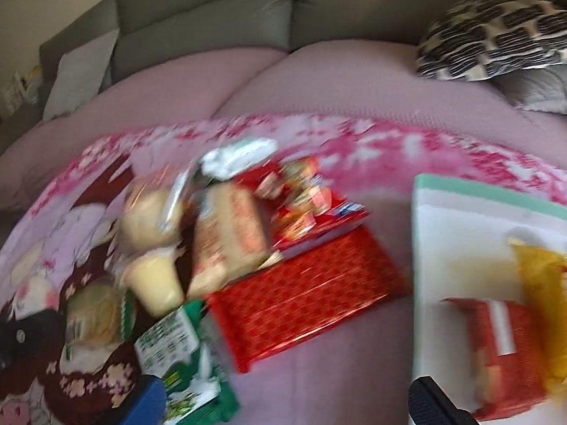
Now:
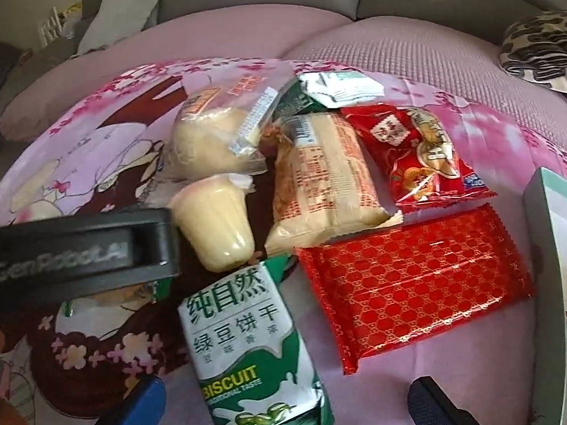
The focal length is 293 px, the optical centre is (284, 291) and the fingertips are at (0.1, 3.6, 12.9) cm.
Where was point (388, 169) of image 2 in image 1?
[270, 219]
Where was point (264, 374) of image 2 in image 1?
[182, 377]
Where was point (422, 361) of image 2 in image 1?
[303, 359]
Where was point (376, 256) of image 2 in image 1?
[259, 289]
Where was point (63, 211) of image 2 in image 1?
[54, 284]
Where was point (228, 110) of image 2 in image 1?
[153, 198]
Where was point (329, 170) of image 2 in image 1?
[222, 233]
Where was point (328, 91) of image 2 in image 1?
[222, 166]
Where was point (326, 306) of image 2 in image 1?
[225, 330]
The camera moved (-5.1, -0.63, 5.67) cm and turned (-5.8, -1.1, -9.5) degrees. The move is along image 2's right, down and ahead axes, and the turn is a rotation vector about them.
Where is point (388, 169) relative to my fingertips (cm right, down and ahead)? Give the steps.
In image 1: (270, 219)
Lens distortion: too large to triangulate
Estimated depth ≈ 14.0 cm
Right of the camera ≈ 5.6 cm
Down from the camera ≈ -6.6 cm
From the fingertips = (right, down, depth) - fingertips = (5.6, -6.6, 14.0) - (0.1, 3.6, 12.9) = (5.5, -10.2, 1.1) cm
Between the fingers? no
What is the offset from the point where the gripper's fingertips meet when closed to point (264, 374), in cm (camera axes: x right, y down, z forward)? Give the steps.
In image 1: (182, 377)
Lens distortion: too large to triangulate
Estimated depth ≈ 9.6 cm
Right of the camera = (x - centre x) · depth / focal length = (264 - 284) · 9.6 / 293 = -0.7 cm
Down from the camera = (y - centre y) · depth / focal length = (374 - 291) · 9.6 / 293 = 2.7 cm
From the fingertips = (right, down, depth) - fingertips = (-0.7, 2.7, 9.6) - (0.1, 3.6, 12.9) = (-0.8, -0.9, -3.3) cm
Between the fingers? maybe
